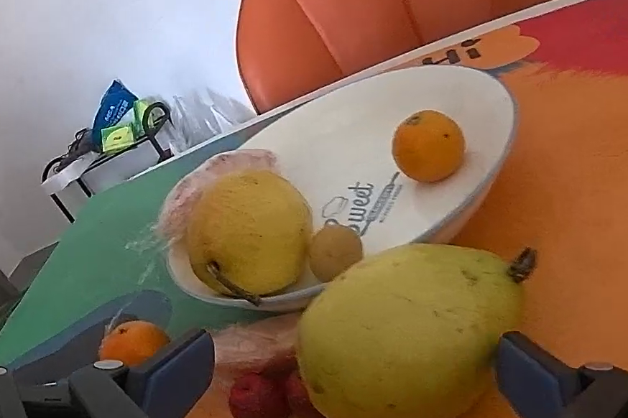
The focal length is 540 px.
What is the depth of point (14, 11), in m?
1.794
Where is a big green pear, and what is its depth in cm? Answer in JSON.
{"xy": [401, 338], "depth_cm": 14.7}
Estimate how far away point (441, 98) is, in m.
0.315
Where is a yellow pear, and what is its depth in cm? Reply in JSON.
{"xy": [247, 230], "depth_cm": 22.9}
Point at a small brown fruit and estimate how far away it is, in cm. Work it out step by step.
Pixel: (335, 247)
Edges: (310, 266), (356, 233)
Size in the image = √((356 − 310)² + (266 − 233)²) = 57 px
Actual size ≈ 2.6 cm
Distance from the camera = focal length × actual size / size in the image = 540 × 2.6 / 57 = 24.6 cm
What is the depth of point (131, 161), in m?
1.962
